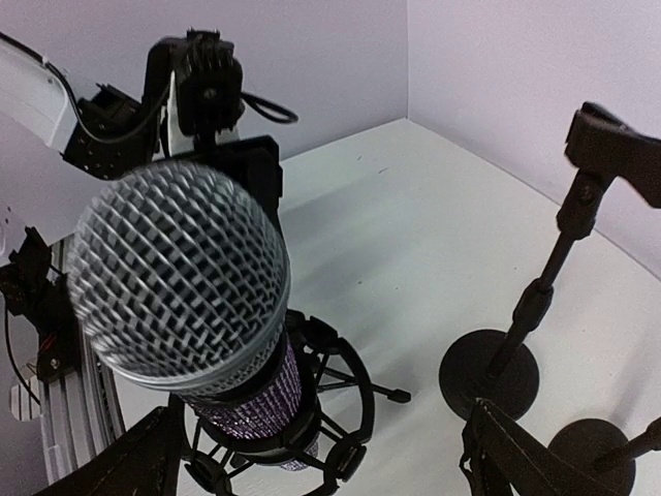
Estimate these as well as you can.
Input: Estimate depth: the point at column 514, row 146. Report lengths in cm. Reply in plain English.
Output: Measured from the camera, the point at column 514, row 146 is 57.5 cm away.
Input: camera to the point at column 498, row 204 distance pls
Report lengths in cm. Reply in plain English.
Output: Seen from the camera, the point at column 498, row 204 lies at a depth of 52.7 cm.
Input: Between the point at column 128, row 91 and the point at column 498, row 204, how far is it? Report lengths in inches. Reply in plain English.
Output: The point at column 498, row 204 and the point at column 128, row 91 sit about 24.4 in from each other.
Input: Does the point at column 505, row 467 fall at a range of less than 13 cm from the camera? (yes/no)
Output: Yes.
